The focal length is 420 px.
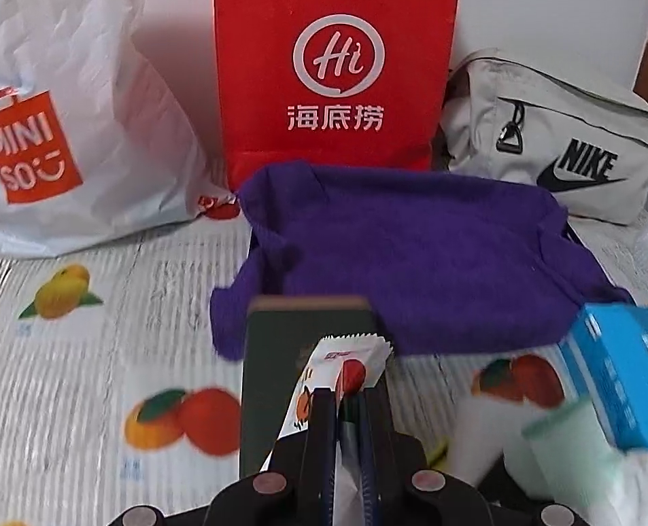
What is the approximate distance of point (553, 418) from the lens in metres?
0.182

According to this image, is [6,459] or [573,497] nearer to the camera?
[573,497]

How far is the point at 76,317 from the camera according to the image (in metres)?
0.310

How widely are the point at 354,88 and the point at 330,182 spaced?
105mm

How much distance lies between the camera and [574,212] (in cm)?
47.6

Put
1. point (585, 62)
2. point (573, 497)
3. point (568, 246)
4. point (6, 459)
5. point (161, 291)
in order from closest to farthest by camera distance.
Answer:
point (573, 497) < point (6, 459) < point (161, 291) < point (568, 246) < point (585, 62)

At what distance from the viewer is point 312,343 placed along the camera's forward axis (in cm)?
23.3

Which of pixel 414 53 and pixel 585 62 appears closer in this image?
pixel 414 53

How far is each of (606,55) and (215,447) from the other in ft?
2.568

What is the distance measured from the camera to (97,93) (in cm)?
26.0

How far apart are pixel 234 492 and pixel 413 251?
342 millimetres

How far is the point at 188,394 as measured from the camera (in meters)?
0.270

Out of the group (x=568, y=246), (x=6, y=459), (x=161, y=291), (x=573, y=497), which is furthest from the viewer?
(x=568, y=246)

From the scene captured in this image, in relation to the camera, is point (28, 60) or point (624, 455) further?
point (28, 60)

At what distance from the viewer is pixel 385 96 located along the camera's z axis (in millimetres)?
393

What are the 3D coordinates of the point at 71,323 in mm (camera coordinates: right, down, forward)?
(-215, 47, 305)

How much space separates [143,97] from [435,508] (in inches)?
13.87

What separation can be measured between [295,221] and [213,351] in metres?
0.167

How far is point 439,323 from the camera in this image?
28.7 centimetres

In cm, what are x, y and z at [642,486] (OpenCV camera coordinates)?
(15.3, 10.5, 13.5)

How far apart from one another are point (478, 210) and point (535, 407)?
0.245 m

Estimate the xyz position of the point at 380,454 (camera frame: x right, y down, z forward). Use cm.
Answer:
(1.1, 3.9, 7.8)

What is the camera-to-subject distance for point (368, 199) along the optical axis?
447mm
